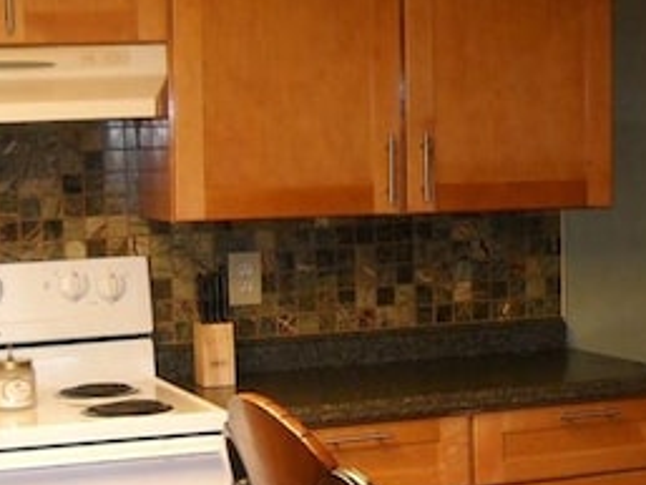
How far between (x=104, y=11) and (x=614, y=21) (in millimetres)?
1363

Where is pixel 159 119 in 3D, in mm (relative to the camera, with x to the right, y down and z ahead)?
(-348, -261, 3856)

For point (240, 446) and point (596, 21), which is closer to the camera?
point (240, 446)

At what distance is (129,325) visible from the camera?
13.3 ft

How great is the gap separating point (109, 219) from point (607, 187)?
3.76ft

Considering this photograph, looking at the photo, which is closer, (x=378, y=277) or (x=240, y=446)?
(x=240, y=446)

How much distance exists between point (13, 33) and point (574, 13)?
128cm

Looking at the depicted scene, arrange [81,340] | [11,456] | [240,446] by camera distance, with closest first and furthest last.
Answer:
[240,446]
[11,456]
[81,340]

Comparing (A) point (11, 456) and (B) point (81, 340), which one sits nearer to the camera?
(A) point (11, 456)

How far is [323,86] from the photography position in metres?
3.90

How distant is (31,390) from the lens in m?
3.69

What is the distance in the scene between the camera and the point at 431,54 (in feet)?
13.1

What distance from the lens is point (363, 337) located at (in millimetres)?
4278

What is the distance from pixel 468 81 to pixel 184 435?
1087 millimetres

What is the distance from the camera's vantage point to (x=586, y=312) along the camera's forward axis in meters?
4.50

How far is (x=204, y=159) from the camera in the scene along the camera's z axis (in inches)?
150

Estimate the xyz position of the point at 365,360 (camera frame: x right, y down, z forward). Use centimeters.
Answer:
(10, 28, 427)

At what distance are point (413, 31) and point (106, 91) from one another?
0.70 m

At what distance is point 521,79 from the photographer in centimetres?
407

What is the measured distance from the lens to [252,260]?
4.20 m

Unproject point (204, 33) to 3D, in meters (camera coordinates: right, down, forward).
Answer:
(-0.25, -0.44, 3.80)

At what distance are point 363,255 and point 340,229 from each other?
0.27 ft

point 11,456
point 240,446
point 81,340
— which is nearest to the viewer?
point 240,446
